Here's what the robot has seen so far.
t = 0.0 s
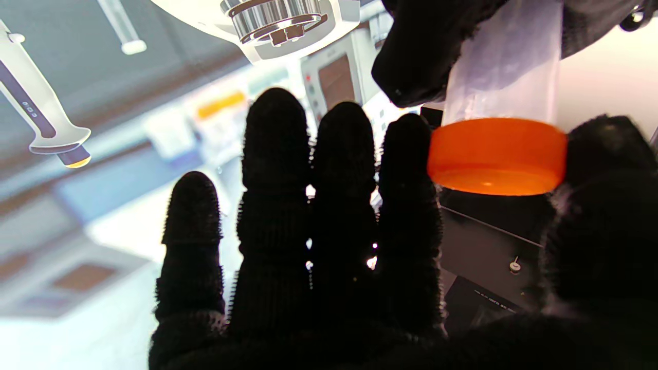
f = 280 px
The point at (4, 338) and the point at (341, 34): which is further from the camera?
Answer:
the point at (341, 34)
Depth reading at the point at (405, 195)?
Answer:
9.4 cm
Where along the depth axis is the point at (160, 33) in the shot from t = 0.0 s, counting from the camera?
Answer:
50.0 cm
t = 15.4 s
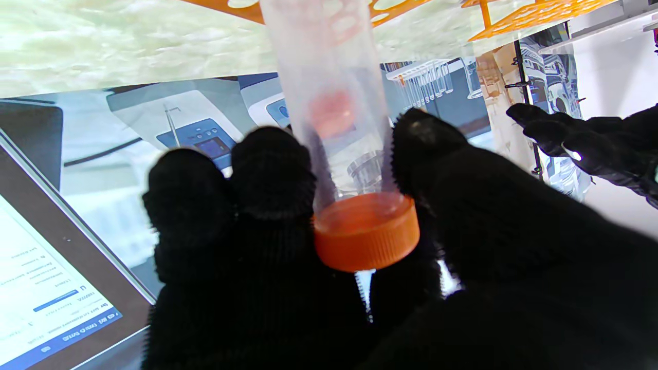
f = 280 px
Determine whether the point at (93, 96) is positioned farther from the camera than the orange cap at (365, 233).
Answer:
yes
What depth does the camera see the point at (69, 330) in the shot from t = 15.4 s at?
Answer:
38.9 cm
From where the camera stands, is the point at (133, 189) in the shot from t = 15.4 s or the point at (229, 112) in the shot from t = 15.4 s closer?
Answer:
the point at (133, 189) in the shot from t = 15.4 s
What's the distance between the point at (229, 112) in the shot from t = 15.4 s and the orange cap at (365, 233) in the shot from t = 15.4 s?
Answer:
53.6 cm
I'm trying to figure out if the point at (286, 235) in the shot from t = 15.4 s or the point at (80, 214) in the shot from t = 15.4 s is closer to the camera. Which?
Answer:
the point at (286, 235) in the shot from t = 15.4 s
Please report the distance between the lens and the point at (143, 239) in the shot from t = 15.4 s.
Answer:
45.1 cm
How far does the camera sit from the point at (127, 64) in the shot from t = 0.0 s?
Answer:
47.7 cm
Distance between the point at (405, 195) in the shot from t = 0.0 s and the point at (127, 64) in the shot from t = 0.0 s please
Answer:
57.2 cm
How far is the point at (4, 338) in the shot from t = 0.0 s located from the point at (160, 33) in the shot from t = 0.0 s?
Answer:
58.1 cm
